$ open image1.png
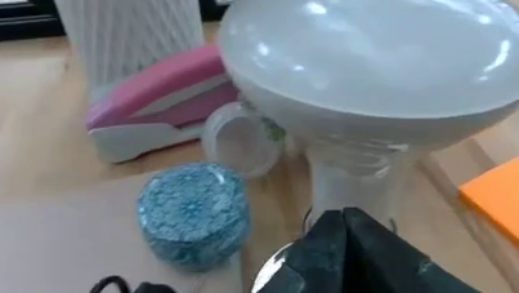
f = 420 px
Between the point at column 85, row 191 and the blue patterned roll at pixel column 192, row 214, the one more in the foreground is the blue patterned roll at pixel column 192, row 214.
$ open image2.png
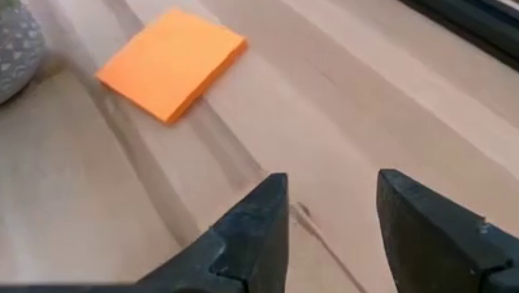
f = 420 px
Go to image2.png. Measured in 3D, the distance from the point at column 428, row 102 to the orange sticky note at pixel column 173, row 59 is 16.4 centimetres.
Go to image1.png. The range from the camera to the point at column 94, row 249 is 27.2 centimetres.
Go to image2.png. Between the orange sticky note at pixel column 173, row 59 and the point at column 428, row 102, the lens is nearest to the point at column 428, row 102.
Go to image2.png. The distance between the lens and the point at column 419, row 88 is 22.7 centimetres.
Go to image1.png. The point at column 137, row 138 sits 33.0 centimetres from the camera.
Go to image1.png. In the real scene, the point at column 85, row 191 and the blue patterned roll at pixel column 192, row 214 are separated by 12.1 centimetres, point to point.
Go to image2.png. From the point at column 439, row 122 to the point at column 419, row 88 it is 2.5 centimetres.
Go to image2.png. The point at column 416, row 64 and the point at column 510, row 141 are 6.8 centimetres apart.
